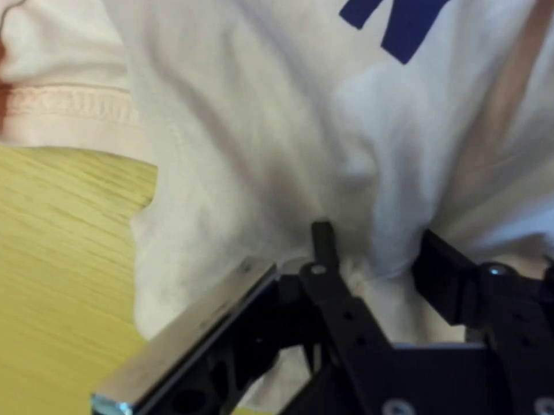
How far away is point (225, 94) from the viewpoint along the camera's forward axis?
144 millimetres

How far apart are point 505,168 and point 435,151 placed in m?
0.028

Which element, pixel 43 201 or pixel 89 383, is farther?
pixel 89 383

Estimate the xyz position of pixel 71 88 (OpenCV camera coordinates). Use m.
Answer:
(-0.079, -0.046, 0.168)

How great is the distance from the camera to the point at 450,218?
0.149m

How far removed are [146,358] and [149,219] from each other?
8.7cm

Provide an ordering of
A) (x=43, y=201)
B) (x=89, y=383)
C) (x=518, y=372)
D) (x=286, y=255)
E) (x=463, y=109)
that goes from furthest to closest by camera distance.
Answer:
(x=89, y=383), (x=43, y=201), (x=286, y=255), (x=463, y=109), (x=518, y=372)

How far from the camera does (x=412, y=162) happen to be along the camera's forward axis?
138mm

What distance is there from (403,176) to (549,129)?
0.169 ft

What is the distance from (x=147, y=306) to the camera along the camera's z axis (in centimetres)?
17.2

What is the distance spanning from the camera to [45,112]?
0.172 meters

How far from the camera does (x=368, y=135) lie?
5.46 inches

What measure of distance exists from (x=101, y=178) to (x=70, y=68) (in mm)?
46

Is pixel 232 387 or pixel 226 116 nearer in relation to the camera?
pixel 232 387

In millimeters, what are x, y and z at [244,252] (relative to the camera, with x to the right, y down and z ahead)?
(-12, 16, 153)

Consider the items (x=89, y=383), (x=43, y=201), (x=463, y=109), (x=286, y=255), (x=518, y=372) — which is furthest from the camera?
(x=89, y=383)

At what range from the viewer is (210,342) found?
95 millimetres

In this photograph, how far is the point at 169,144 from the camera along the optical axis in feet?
0.507

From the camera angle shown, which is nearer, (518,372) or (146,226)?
(518,372)

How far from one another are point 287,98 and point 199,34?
0.035 metres

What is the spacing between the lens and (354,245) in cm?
15.1

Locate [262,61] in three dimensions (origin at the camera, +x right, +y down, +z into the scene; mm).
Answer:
(-5, -48, 140)

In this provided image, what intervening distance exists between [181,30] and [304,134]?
5.3 centimetres
